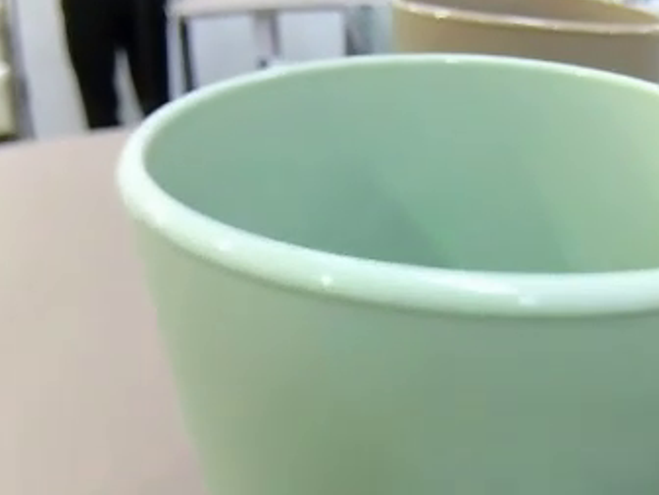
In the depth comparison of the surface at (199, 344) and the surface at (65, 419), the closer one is the surface at (199, 344).
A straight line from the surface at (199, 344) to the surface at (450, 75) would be 7.5 centimetres long.
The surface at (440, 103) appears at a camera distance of 12.0 centimetres.
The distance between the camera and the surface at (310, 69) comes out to 11.4 centimetres.
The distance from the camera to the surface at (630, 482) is 5.6 centimetres.
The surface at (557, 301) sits 4.6 centimetres from the camera.
